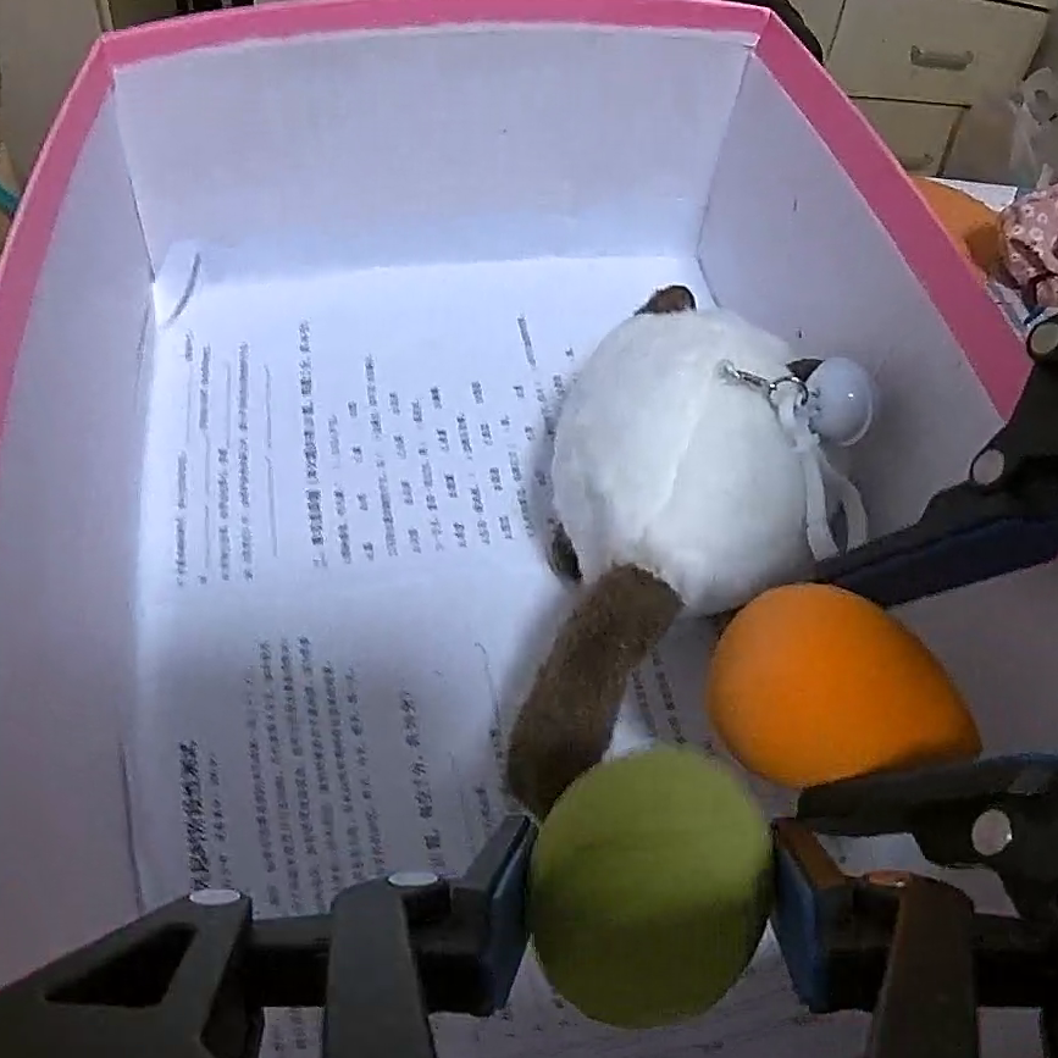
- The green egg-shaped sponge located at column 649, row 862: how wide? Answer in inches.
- Best guess: 1.4 in.
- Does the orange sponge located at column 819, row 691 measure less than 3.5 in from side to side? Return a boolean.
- true
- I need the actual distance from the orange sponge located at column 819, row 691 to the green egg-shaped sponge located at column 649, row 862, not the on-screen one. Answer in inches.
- They're about 1.9 in apart.
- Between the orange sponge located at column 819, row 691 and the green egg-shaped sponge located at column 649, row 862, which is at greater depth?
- The orange sponge is the farther one.
